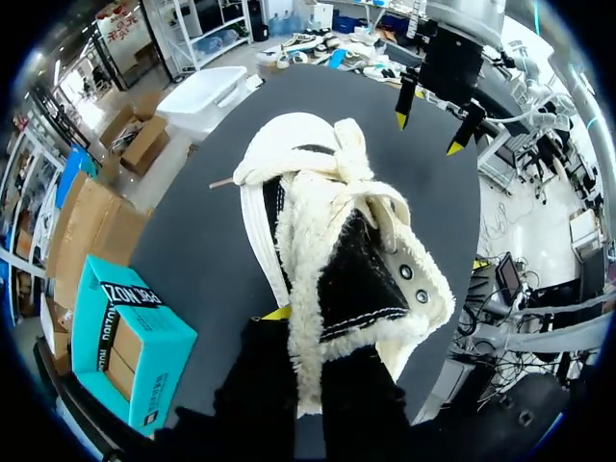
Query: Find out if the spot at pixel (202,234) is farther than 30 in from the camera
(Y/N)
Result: N
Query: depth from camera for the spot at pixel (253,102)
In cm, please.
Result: 48.4 cm
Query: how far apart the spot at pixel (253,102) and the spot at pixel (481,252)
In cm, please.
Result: 161.8 cm
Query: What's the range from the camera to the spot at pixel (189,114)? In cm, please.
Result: 56.9 cm
